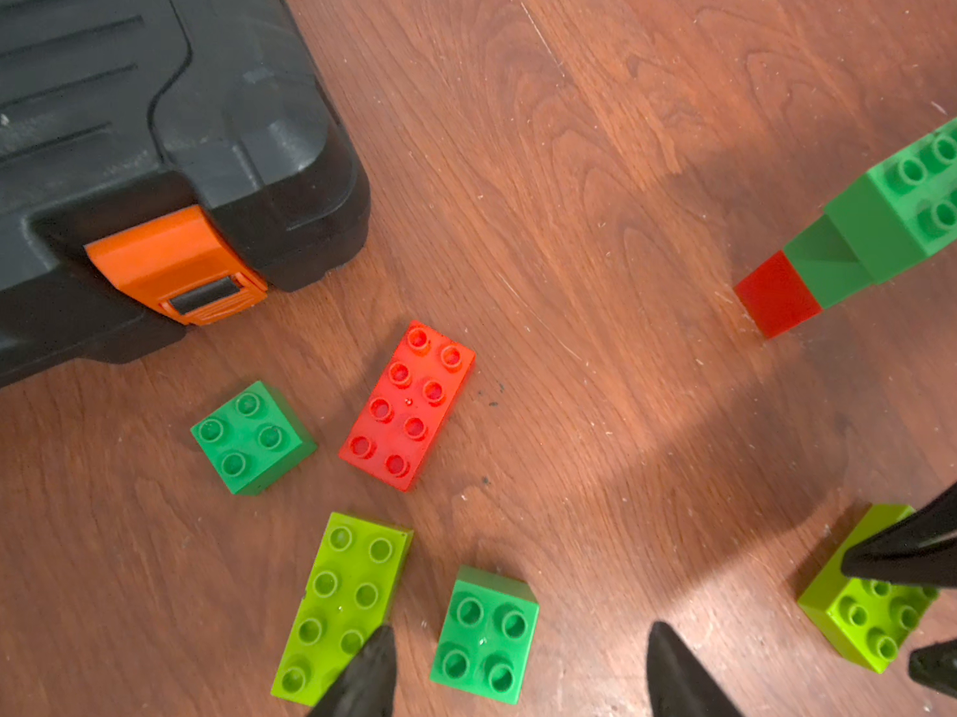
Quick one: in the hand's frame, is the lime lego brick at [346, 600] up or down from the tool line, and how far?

Down: 57 millimetres

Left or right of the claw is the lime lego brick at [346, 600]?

Left

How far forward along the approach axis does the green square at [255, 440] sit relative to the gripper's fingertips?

~89 millimetres

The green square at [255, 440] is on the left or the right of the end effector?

Left

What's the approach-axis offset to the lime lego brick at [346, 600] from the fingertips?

~55 millimetres

